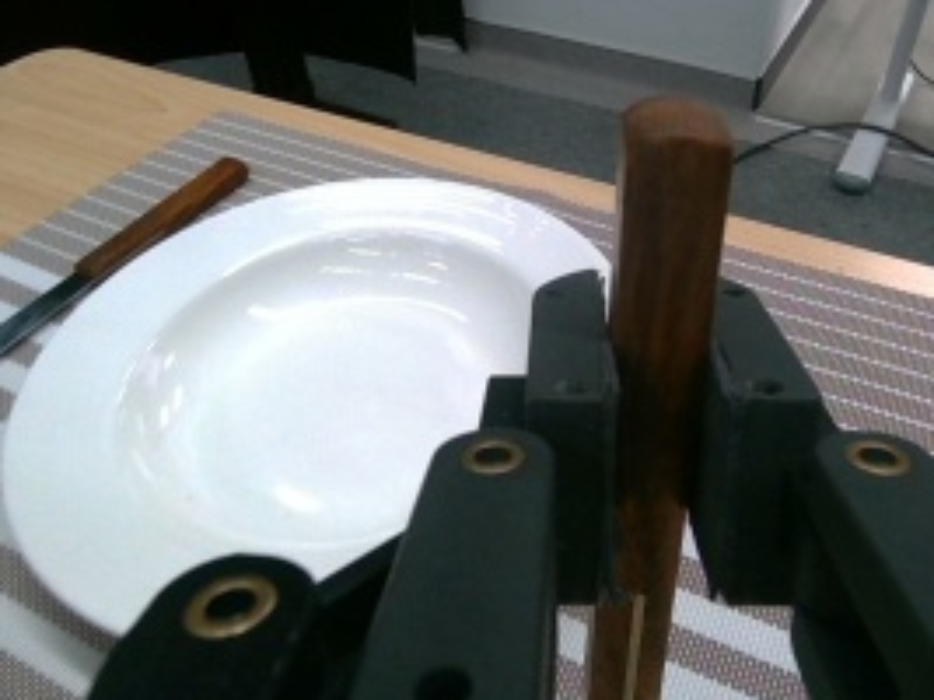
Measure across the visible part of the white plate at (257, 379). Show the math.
Real span: about 20.6 cm
Edges: (81, 610), (431, 182)
Span in pixels = sqrt((431 - 81)^2 + (610 - 182)^2) = 553 px
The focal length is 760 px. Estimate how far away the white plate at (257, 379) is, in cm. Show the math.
Depth = focal length * real span / span in pixels = 760 * 20.6 / 553 = 28.3 cm
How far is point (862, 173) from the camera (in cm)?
150.4
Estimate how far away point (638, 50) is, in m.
1.81
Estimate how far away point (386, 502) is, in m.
0.25
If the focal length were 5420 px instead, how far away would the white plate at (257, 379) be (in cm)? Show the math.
Depth = focal length * real span / span in pixels = 5420 * 20.6 / 553 = 201.9 cm
